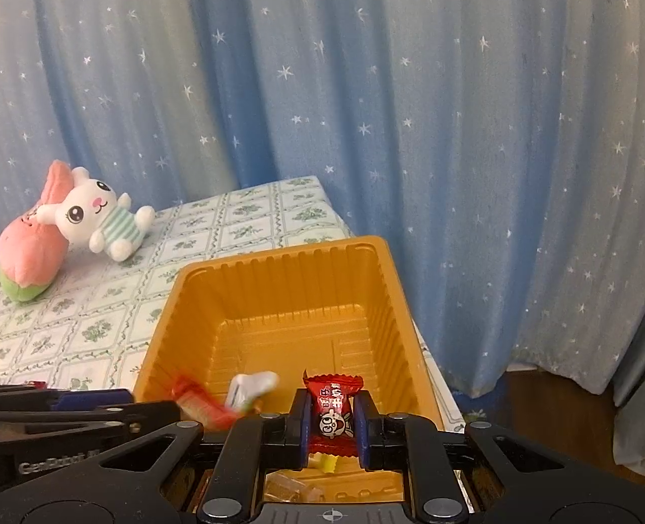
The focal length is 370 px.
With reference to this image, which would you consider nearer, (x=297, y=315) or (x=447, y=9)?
(x=297, y=315)

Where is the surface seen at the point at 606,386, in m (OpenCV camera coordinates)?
(0.932, 0.375, 0.928)

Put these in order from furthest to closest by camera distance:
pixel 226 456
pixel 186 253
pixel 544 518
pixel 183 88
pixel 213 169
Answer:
pixel 213 169 > pixel 183 88 > pixel 186 253 > pixel 226 456 > pixel 544 518

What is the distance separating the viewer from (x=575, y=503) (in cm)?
4.5

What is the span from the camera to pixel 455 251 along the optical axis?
2.743 ft

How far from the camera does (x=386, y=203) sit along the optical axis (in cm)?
83.7

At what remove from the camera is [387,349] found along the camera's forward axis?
285 millimetres

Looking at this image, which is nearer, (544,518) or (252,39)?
(544,518)

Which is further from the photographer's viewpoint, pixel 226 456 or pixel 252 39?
pixel 252 39

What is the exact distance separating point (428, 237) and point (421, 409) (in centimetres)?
66.8

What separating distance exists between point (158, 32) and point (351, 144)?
45.5 cm

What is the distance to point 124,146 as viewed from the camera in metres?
0.760

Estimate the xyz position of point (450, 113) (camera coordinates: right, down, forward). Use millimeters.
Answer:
(249, -300, 679)

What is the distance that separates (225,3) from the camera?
613 mm

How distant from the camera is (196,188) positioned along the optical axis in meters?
0.749

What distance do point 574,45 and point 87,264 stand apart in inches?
41.55

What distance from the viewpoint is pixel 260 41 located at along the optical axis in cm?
64.4

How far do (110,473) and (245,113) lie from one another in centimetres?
77.2

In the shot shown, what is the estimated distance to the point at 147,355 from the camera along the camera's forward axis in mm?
280

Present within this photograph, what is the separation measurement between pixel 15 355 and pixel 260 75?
655mm

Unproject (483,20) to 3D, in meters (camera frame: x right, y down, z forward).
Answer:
(0.282, -0.448, 0.537)

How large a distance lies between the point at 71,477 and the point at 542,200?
93.7 cm

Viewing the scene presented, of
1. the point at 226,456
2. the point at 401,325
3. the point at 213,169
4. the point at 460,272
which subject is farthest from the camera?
the point at 460,272
